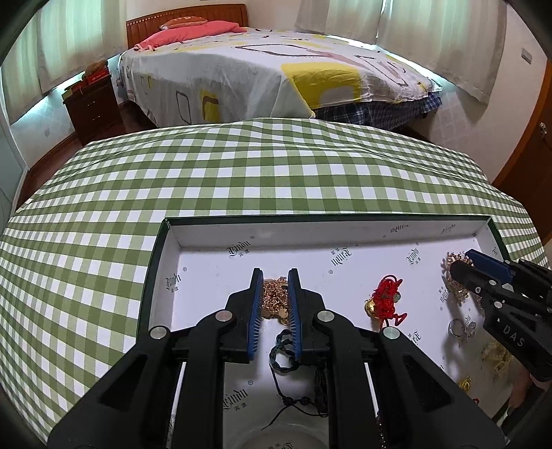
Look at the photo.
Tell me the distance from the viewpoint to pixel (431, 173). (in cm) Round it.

around 23cm

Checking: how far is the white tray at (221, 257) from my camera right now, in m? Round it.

around 0.15m

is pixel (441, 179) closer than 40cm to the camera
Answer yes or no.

yes

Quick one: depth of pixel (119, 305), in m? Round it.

around 0.12m

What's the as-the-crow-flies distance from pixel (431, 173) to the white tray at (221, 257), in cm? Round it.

around 28cm

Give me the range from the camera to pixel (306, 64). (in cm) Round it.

around 31cm

